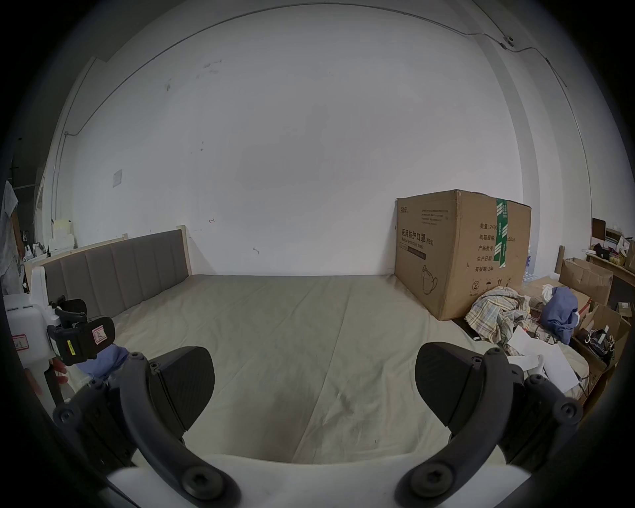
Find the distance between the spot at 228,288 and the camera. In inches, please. 32.8 in
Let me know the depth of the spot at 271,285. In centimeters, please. 84.4 cm
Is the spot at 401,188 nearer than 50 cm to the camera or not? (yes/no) No
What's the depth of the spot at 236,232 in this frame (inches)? 37.2 in
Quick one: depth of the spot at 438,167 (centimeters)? 71.9 cm
